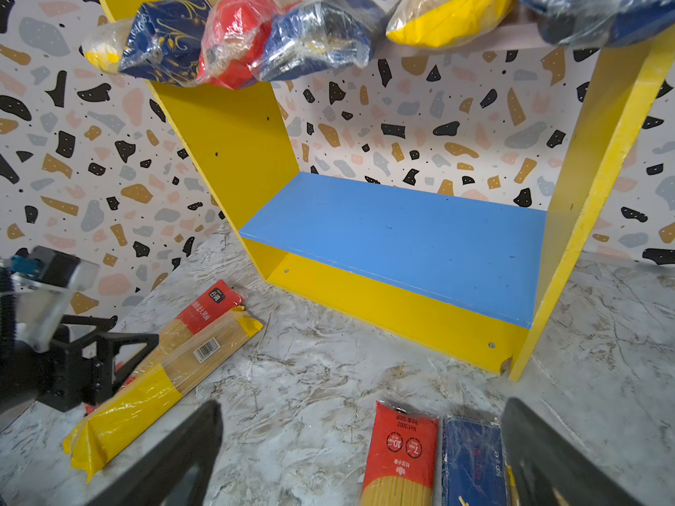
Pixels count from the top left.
Q1. If I nudge the gripper to the left, will it move away from the blue board at pixel (455, 249)?
1: No
2: Yes
A1. 2

Q2. Hey, quick one: is the yellow-ended pack at pixel (426, 23) or the red-ended pack at pixel (398, 480) closer to the gripper's fingertips?
1: the yellow-ended pack
2: the red-ended pack
A2. 1

Q3. The yellow-ended pack at pixel (426, 23) is where the blue board at pixel (455, 249) needs to go. Does it have to move closer to the camera or farther from the camera?
1: closer
2: farther
A3. 1

Q4. To place the blue board at pixel (455, 249) at the red-ended pack at pixel (398, 480), would a person move it down or up in the picture?
1: down
2: up
A4. 1

